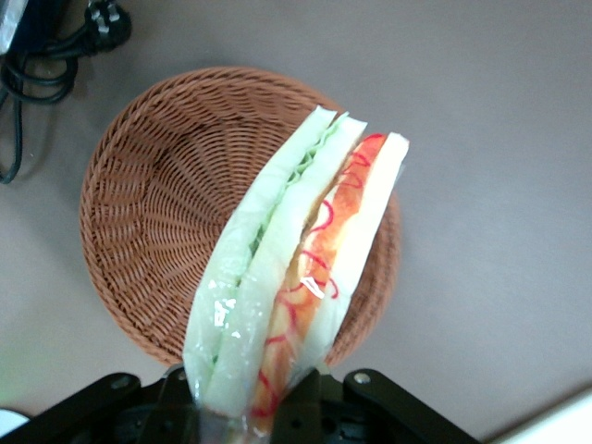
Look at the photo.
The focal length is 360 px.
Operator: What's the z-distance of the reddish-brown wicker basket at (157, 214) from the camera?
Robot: 37.0 cm, roughly.
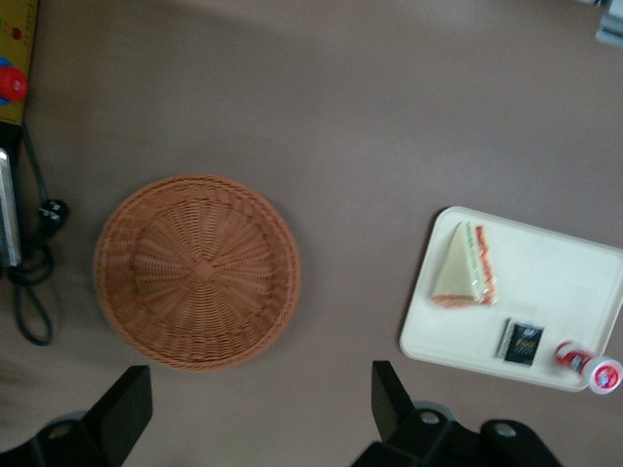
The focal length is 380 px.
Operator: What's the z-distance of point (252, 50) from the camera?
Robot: 55.9 cm, roughly.
